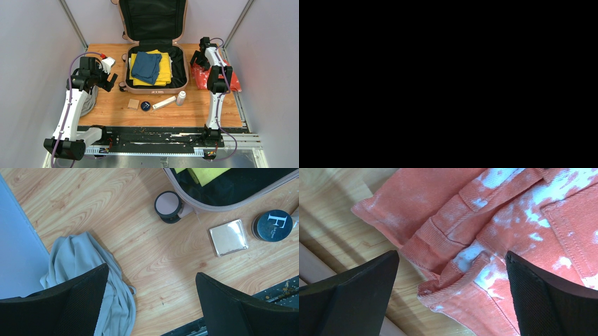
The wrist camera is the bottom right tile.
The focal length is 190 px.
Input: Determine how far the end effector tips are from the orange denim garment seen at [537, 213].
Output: 0.070 meters.
